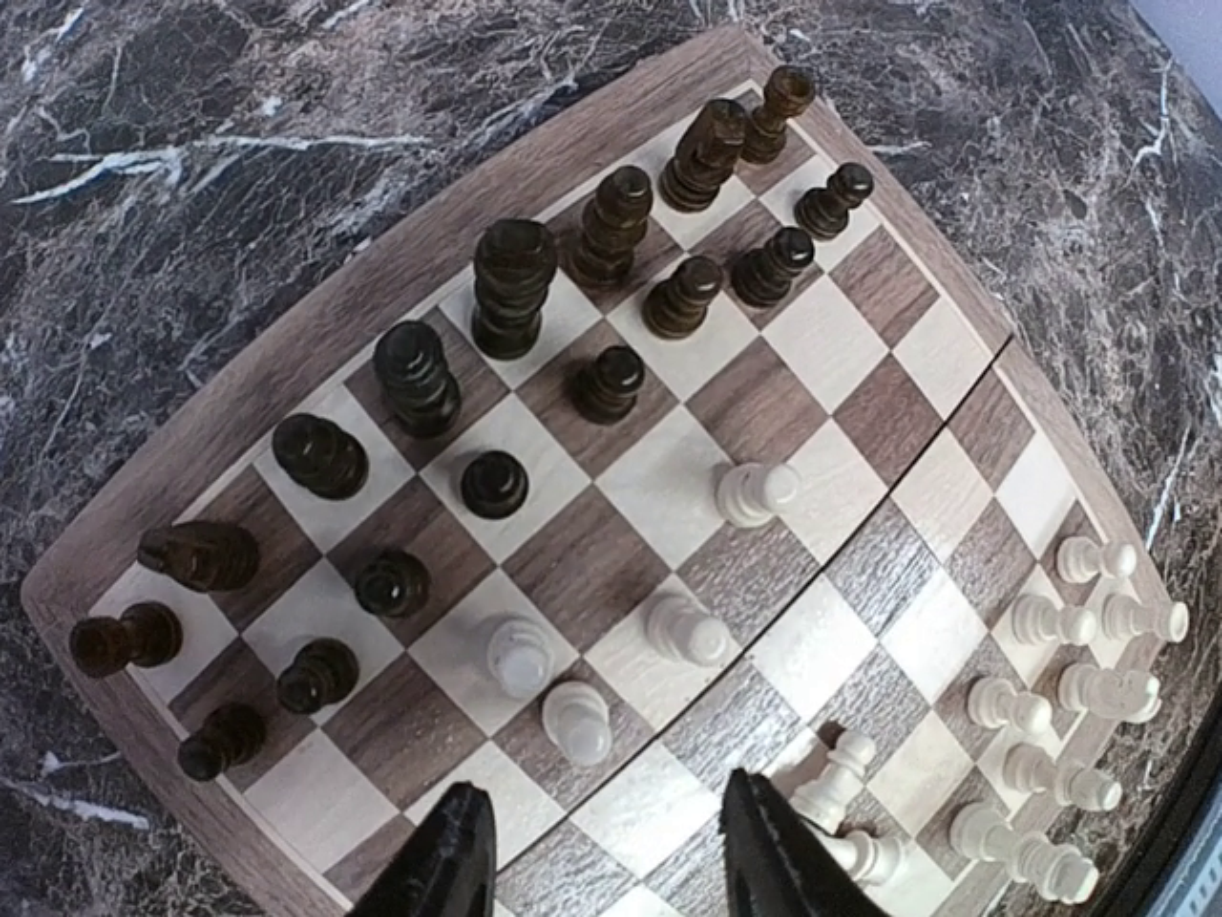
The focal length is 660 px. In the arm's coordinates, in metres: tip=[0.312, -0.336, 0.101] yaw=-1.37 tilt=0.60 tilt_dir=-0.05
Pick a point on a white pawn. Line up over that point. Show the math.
White pawn: pixel (757, 491)
Spot straight below the gripper: (582, 751)
Offset right in the picture: about 0.041 m
Offset up in the picture: about 0.054 m
Picture right, in the arm's axes = (cos(yaw), sin(yaw)) = (cos(-1.37), sin(-1.37)) = (0.199, -0.980)
Picture up, in the arm's axes = (-sin(yaw), cos(yaw)) = (0.980, 0.199)
Move = offset right * picture right + offset up * picture up = 0.041 * (0.199, -0.980) + 0.054 * (0.980, 0.199) = (0.061, -0.029) m
New position = tip + move = (0.312, -0.336) + (0.061, -0.029) = (0.373, -0.365) m
Distance to move = sqrt(0.061^2 + (-0.029)^2) = 0.068 m
Already lined up (within 0.02 m)? 0.068 >= 0.02, so no
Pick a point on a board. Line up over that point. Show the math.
Board: pixel (888, 381)
Spot straight below the gripper: (582, 751)
Offset right in the picture: about 0.094 m
Offset up in the picture: about 0.088 m
Picture right, in the arm's axes = (cos(yaw), sin(yaw)) = (cos(-1.37), sin(-1.37)) = (0.199, -0.980)
Picture up, in the arm's axes = (-sin(yaw), cos(yaw)) = (0.980, 0.199)
Move = offset right * picture right + offset up * picture up = 0.094 * (0.199, -0.980) + 0.088 * (0.980, 0.199) = (0.105, -0.075) m
New position = tip + move = (0.312, -0.336) + (0.105, -0.075) = (0.417, -0.411) m
Distance to move = sqrt(0.105^2 + (-0.075)^2) = 0.129 m
Already lined up (within 0.02 m)? 0.129 >= 0.02, so no
